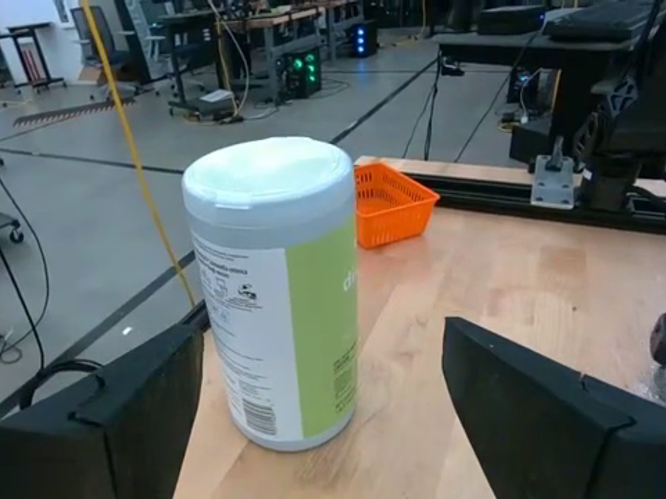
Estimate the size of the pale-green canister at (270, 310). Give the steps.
Real size ≈ 22.8 cm
Edge pixels: (267, 139), (274, 449)
Size in the image = √((274 − 267)² + (449 − 139)²) = 310 px
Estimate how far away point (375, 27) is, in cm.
545.4
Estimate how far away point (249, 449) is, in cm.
35.2
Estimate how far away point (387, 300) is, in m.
0.492
